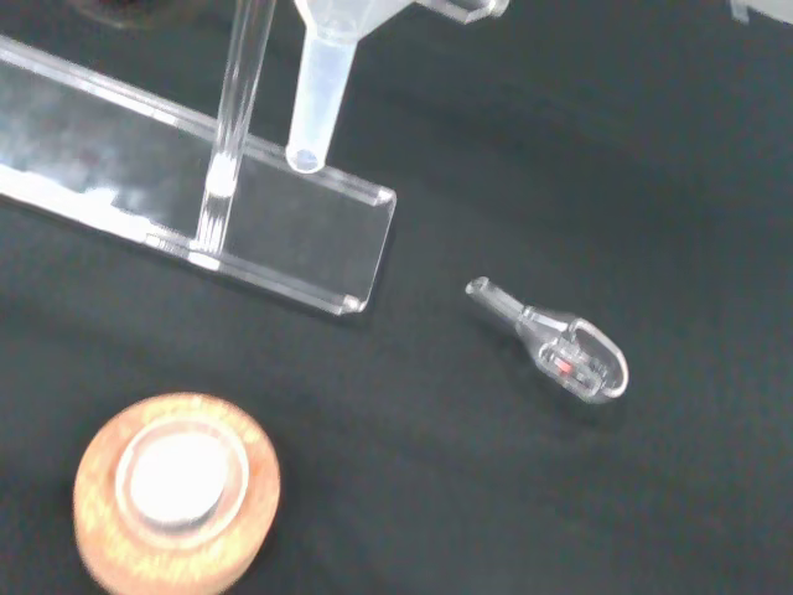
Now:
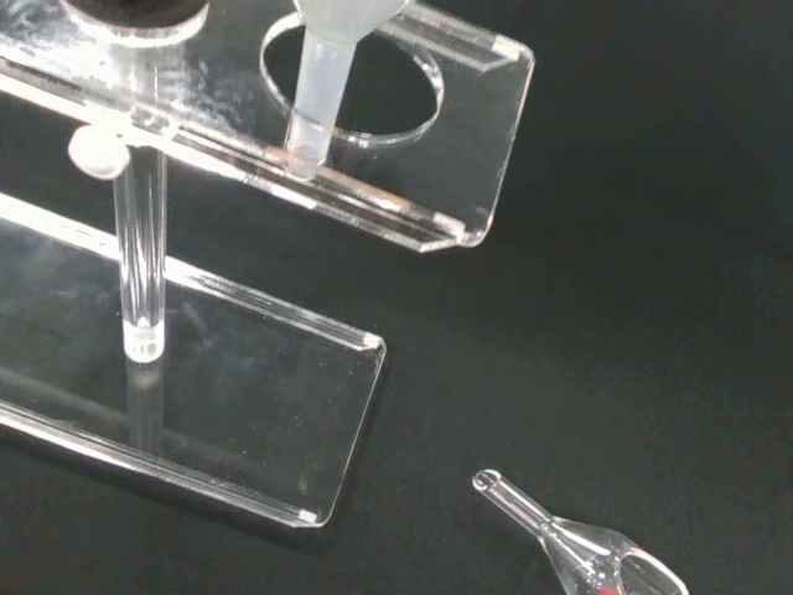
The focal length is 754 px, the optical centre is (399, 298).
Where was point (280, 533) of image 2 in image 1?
[329, 317]
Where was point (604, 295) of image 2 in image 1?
[555, 176]
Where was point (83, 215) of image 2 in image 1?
[158, 96]
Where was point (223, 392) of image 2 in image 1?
[279, 222]
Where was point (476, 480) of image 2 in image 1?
[469, 286]
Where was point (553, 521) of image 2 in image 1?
[525, 310]
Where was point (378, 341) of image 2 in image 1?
[390, 194]
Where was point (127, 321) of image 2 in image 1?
[214, 156]
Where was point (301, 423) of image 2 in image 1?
[338, 246]
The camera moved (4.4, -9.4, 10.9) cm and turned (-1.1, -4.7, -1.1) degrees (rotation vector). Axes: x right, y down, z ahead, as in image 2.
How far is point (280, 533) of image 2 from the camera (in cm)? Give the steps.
In image 1: (329, 317)
Lens distortion: small
With the camera's turn undone = (329, 317) rotated by (1.1, 4.7, 1.1) degrees = (391, 302)
Shift in y = 302 - 533 = -231 px
Pixels from centre = 302 - 298 = 4 px
Depth = (focal length * move down - pixels from centre * move ahead) / shift = (754 * (-9.4) - 4 * 10.9) / (-231) = (-7087.6 - 43.6) / (-231) = -7131.2 / (-231) = 30.9 cm
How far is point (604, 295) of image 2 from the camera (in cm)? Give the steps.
In image 1: (555, 176)
Lens distortion: small
With the camera's turn undone = (555, 176) rotated by (1.1, 4.7, 1.1) degrees = (624, 162)
Shift in y = 162 - 295 = -133 px
Pixels from centre = 162 - 298 = -136 px
Depth = (focal length * move down - pixels from centre * move ahead) / shift = (754 * (-9.4) - (-136) * 10.9) / (-133) = (-7087.6 - (-1482.4)) / (-133) = -5605.2 / (-133) = 42.1 cm
